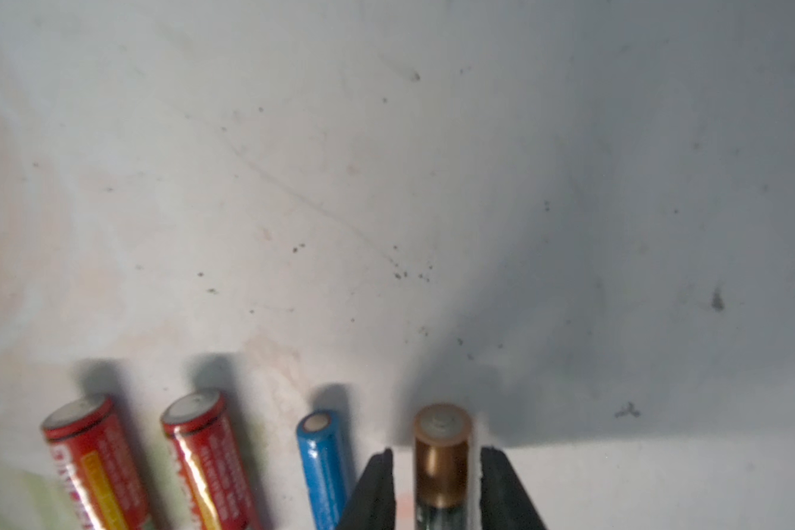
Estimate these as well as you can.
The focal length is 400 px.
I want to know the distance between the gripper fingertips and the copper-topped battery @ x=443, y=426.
Approx. 1.0 cm.
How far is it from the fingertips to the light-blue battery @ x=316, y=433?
Approx. 2.7 cm.
